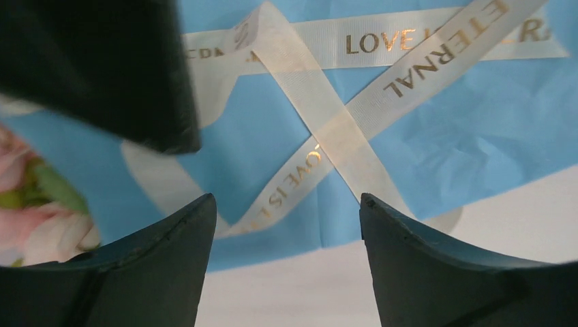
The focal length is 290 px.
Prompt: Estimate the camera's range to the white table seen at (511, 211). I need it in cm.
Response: 23 cm

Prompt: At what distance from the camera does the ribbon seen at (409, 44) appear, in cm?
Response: 15 cm

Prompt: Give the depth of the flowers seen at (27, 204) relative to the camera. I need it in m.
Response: 0.19 m

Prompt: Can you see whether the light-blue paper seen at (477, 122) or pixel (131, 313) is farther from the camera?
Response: the light-blue paper seen at (477, 122)

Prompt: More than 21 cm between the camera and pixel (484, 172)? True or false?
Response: false

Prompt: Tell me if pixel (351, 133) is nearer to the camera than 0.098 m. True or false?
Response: false

